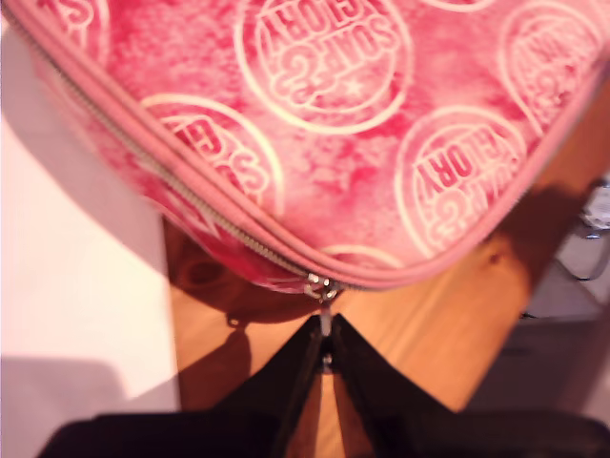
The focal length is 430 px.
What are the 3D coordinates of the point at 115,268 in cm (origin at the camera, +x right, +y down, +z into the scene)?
(-8.8, 1.5, 19.4)

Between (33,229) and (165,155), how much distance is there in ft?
0.359

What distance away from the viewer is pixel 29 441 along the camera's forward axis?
0.572 feet

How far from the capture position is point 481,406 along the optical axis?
239mm

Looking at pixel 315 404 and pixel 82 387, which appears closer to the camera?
pixel 315 404

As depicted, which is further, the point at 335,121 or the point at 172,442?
the point at 335,121

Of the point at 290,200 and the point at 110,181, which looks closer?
the point at 290,200

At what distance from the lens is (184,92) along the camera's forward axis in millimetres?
119

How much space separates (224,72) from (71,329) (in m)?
0.132

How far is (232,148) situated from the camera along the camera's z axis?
120 millimetres

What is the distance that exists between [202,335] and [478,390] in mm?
154

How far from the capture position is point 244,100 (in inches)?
4.87

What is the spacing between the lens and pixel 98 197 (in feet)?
0.646

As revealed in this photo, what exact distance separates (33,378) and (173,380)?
0.182ft

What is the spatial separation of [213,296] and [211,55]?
116 mm

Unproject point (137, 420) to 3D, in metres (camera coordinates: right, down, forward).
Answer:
(-0.023, 0.025, 0.058)

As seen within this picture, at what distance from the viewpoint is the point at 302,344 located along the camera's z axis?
109 mm

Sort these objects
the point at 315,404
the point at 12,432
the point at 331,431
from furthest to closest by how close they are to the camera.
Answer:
the point at 331,431, the point at 12,432, the point at 315,404

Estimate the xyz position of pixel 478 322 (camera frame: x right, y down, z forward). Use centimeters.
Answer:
(9.5, 5.1, 24.7)

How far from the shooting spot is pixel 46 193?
19.1cm

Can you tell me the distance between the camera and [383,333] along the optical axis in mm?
228

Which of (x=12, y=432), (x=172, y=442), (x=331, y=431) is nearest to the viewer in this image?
(x=172, y=442)

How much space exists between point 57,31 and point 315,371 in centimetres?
11.3
